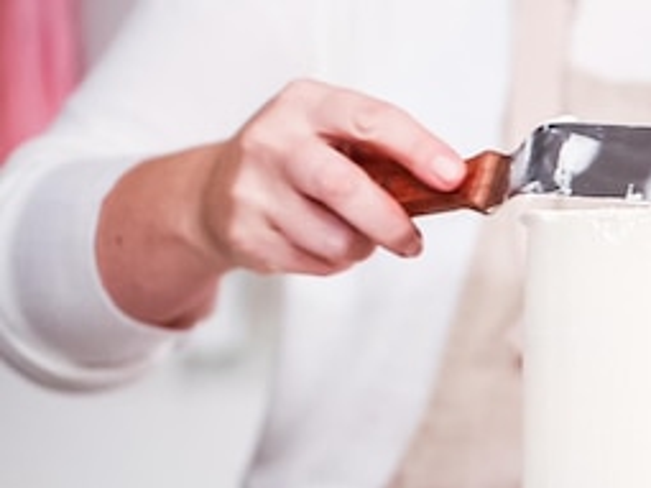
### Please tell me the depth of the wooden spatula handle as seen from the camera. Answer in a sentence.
It's about 1.37m away.

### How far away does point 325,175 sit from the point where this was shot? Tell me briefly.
Roughly 1.40m.

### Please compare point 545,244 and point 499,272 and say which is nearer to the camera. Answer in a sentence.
Point 545,244 is closer to the camera.

